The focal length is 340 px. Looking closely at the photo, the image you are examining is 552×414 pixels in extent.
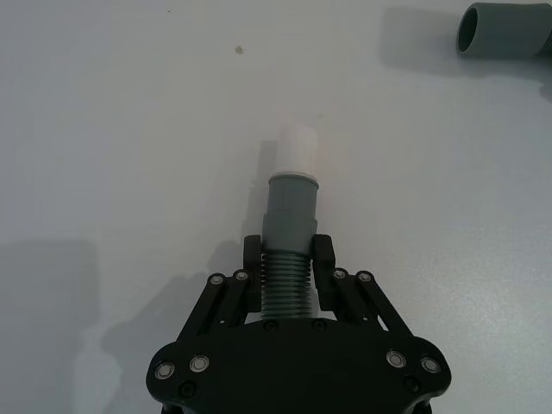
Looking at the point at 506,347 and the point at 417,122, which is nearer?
the point at 506,347

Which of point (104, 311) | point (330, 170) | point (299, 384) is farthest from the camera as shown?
point (330, 170)

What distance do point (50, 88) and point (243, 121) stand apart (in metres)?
0.11

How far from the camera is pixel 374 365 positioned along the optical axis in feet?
0.33

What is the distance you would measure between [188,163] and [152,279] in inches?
2.43

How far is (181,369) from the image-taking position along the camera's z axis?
3.87 inches

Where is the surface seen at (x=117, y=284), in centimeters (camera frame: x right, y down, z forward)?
(-7.4, 3.6, 15.9)

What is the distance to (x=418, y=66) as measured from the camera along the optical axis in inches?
8.44

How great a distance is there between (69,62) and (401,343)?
0.21m

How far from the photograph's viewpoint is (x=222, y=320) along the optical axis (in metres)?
0.13

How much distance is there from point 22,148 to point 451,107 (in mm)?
244

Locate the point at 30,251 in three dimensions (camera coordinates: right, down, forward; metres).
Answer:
(-0.116, 0.020, 0.159)

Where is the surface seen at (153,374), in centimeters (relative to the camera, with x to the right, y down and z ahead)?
(-3.5, 4.8, 9.7)

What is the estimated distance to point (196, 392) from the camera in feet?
0.30

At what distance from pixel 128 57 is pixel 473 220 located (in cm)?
21.6

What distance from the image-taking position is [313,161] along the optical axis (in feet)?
0.58

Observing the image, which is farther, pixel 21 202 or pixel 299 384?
pixel 21 202

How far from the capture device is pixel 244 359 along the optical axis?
102 millimetres

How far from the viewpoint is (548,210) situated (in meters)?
0.20

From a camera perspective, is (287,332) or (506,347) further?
(506,347)

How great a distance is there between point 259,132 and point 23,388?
6.33 inches

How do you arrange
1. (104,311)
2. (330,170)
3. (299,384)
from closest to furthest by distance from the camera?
(299,384)
(104,311)
(330,170)

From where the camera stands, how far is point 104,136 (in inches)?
7.00
